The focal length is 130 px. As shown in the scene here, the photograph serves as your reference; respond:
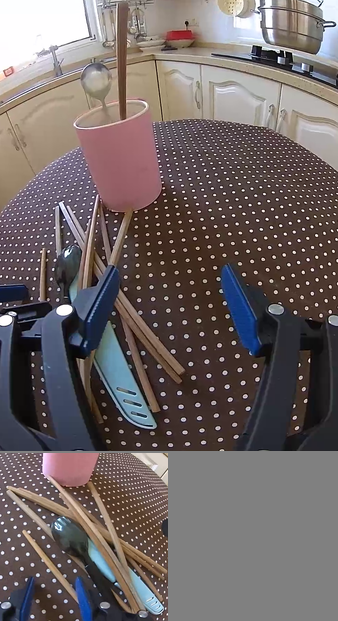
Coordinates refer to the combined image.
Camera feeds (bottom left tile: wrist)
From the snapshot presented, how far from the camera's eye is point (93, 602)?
81mm

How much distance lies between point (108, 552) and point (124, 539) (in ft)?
0.161

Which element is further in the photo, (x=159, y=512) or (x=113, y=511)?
(x=159, y=512)

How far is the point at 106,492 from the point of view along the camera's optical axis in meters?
0.206

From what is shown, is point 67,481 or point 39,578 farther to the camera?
point 67,481

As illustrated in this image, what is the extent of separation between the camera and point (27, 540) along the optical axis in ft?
0.430

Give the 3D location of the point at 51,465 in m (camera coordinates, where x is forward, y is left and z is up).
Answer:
(0.160, 0.040, 0.100)

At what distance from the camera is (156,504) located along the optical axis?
24.9 centimetres

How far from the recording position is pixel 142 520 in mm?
206

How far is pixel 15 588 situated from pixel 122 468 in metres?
0.312

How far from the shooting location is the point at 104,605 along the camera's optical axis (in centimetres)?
7.6

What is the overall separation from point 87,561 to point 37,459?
201 mm

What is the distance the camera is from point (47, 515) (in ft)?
0.500

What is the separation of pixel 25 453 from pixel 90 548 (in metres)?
0.223

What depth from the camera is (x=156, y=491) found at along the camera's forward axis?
280mm

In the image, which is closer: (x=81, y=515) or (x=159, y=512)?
(x=81, y=515)

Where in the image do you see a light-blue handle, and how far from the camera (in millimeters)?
(144, 593), 142 millimeters

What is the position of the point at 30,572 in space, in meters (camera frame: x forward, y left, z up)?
(0.118, 0.051, -0.035)
